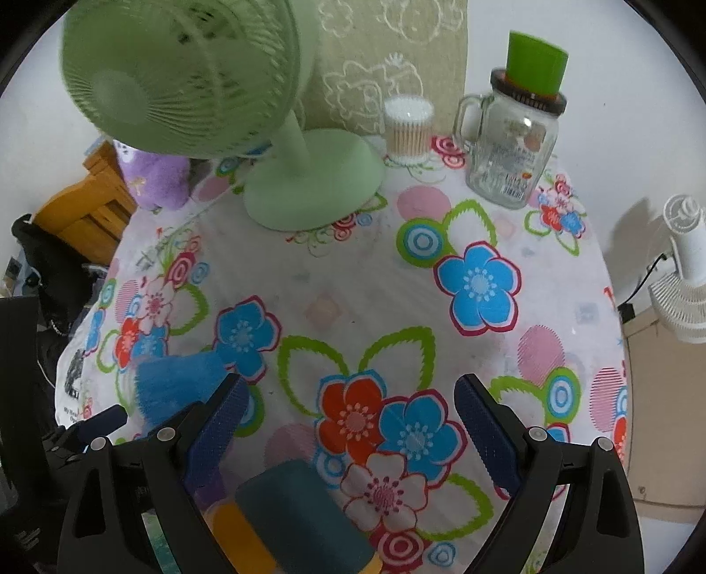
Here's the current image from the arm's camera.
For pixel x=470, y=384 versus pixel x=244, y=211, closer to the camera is pixel x=470, y=384.
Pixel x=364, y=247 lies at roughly 26 cm from the camera.
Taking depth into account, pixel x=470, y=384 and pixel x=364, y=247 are 18 cm apart.
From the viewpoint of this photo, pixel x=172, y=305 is 27 cm away.
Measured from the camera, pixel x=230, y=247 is 28 cm away.
